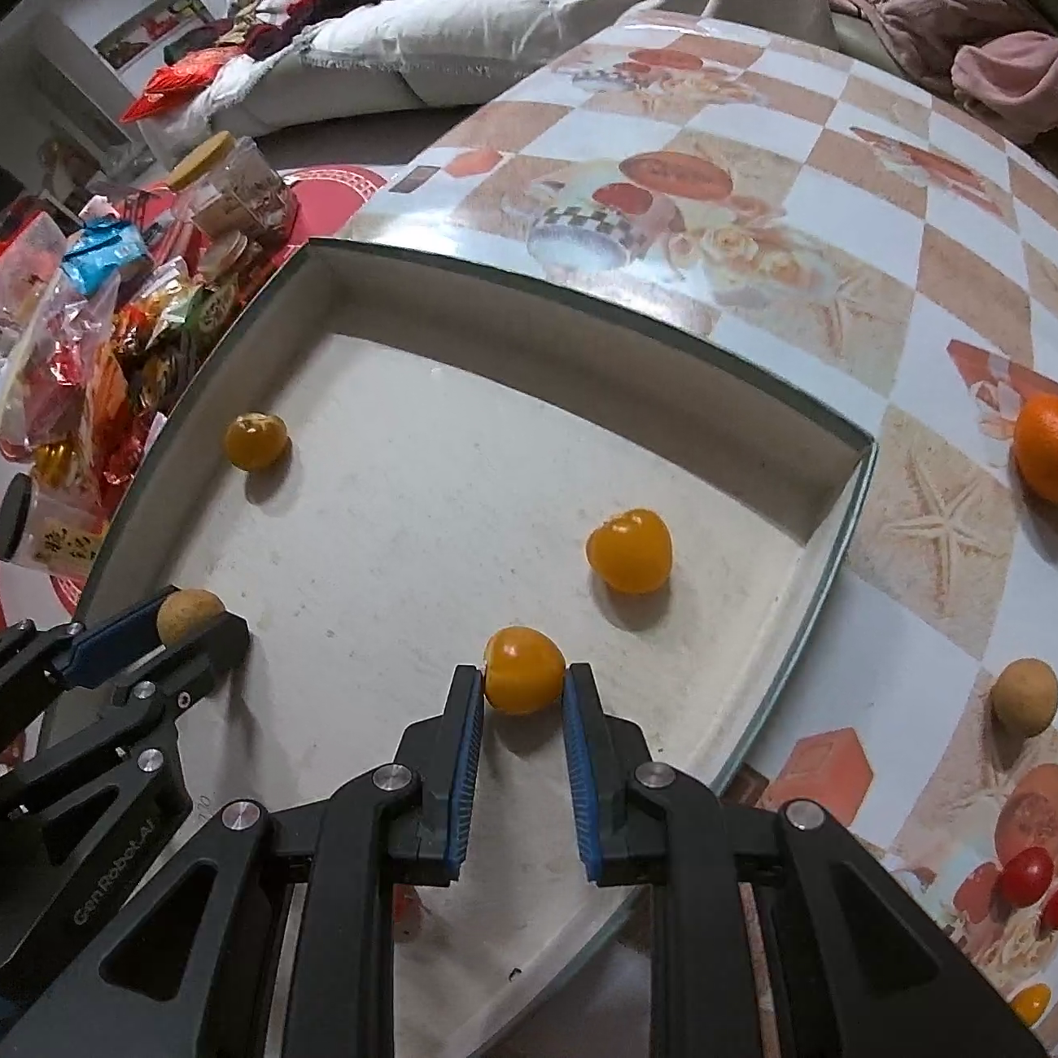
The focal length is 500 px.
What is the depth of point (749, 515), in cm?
13.1
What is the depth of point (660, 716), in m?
0.12
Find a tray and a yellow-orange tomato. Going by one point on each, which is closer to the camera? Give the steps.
Tray: at (532, 294), depth ≈ 13.2 cm
Yellow-orange tomato: at (524, 670), depth ≈ 11.1 cm
Comparison: 11.1 < 13.2
Answer: yellow-orange tomato
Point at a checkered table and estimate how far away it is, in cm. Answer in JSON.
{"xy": [817, 204], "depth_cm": 15.1}
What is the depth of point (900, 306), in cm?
13.4
